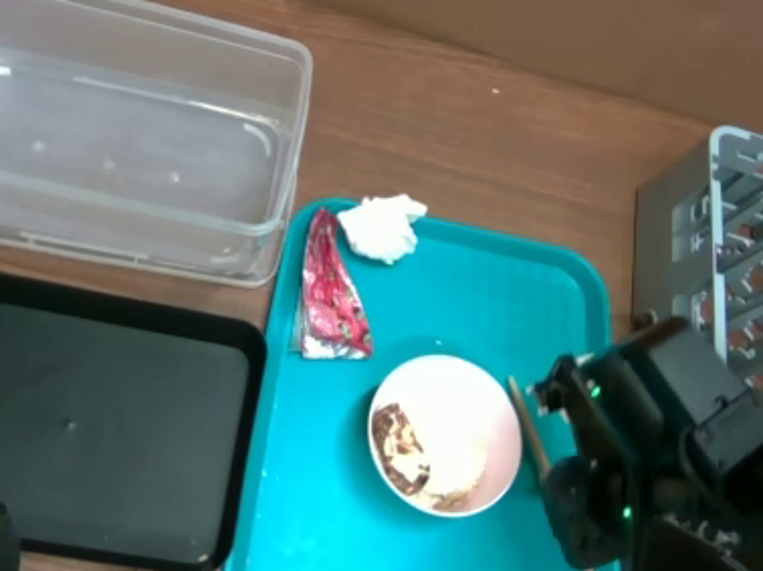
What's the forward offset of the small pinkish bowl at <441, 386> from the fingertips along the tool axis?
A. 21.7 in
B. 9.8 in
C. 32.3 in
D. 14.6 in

D. 14.6 in

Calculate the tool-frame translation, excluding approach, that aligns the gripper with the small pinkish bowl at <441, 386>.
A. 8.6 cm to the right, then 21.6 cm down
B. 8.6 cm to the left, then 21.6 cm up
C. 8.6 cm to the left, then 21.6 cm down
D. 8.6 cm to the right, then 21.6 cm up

A. 8.6 cm to the right, then 21.6 cm down

